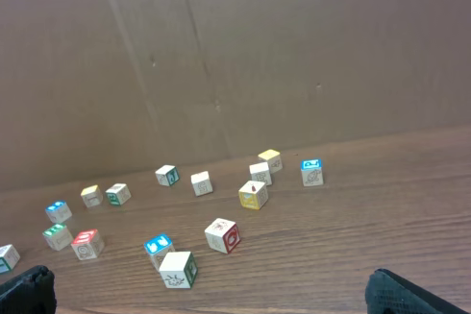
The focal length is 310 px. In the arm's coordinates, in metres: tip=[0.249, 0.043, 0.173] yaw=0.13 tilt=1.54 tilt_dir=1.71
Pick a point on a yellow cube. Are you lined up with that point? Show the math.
Yellow cube: at (254, 191)
Going straight down, the gripper lands: below the image
Error right in the image ≈ 0.010 m
Error up in the image ≈ 0.320 m
Image right, in the arm's axes = (cos(yaw), sin(yaw)) = (cos(0.13), sin(0.13)) = (0.992, 0.130)
Image up, in the arm's axes = (-sin(yaw), cos(yaw)) = (-0.130, 0.992)
Move = error right × image right + error up × image up = 0.010 × (0.992, 0.130) + 0.320 × (-0.130, 0.992) = (-0.032, 0.319) m
Goal = tip + move = (0.249, 0.043) + (-0.032, 0.319) = (0.217, 0.362) m
Distance to move = √((-0.032)² + 0.319²) = 0.321 m
Lined up (within 0.02 m)? 0.321 ≥ 0.02, so no
